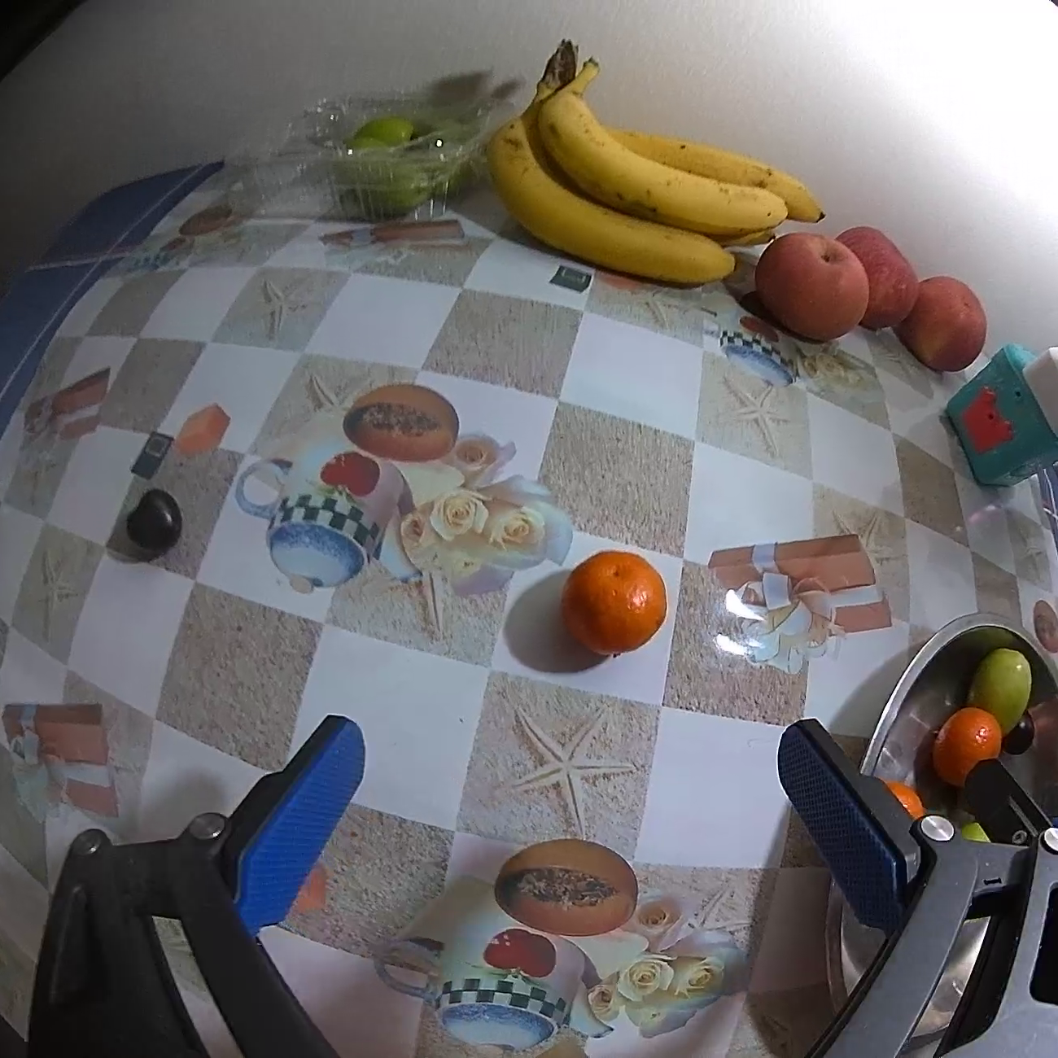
Quick one: is the orange located at 614,596 under 6 centimetres wide? -> yes
closer to camera: the steel bowl or the orange located at 614,596? Reply in plain English. -> The orange, I think.
